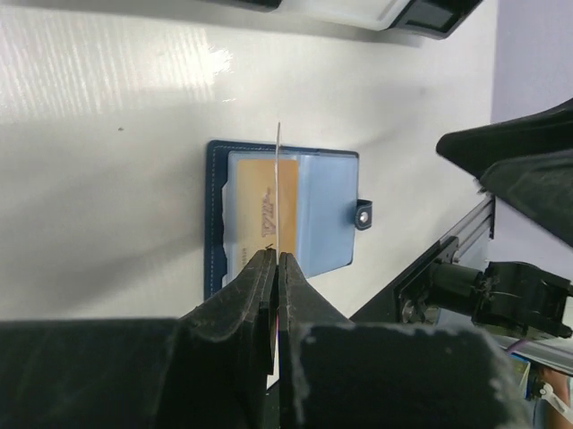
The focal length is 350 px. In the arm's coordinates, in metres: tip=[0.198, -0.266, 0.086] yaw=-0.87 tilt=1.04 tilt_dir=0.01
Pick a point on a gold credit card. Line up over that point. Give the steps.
Gold credit card: pixel (255, 173)
Going straight down, the gripper lands at: (184, 231)
Gap right in the picture ≈ 0.048 m
Gap up in the picture ≈ 0.031 m
Picture right, in the arm's axes = (cos(yaw), sin(yaw)) = (cos(-0.87), sin(-0.87)) = (0.645, -0.764)
Picture up, in the arm's axes = (-sin(yaw), cos(yaw)) = (0.764, 0.645)
Move = gap right × picture right + gap up × picture up = 0.048 × (0.645, -0.764) + 0.031 × (0.764, 0.645) = (0.055, -0.017) m
New position = tip + move = (0.198, -0.266) + (0.055, -0.017) = (0.253, -0.283) m
Length of the move = √(0.055² + (-0.017)²) = 0.058 m
Lined up to begin with (within 0.02 m)? 0.058 ≥ 0.02, so no
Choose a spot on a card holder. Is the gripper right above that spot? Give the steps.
Card holder: pixel (329, 212)
Going straight down, the gripper lands at: (184, 231)
Gap right in the picture ≈ 0.124 m
Gap up in the picture ≈ -0.002 m
Picture right, in the arm's axes = (cos(yaw), sin(yaw)) = (cos(-0.87), sin(-0.87)) = (0.645, -0.764)
Picture up, in the arm's axes = (-sin(yaw), cos(yaw)) = (0.764, 0.645)
Move = gap right × picture right + gap up × picture up = 0.124 × (0.645, -0.764) + (-0.002) × (0.764, 0.645) = (0.078, -0.096) m
New position = tip + move = (0.198, -0.266) + (0.078, -0.096) = (0.276, -0.362) m
Length of the move = √(0.078² + (-0.096)²) = 0.124 m
Lined up (within 0.02 m)? 0.124 ≥ 0.02, so no
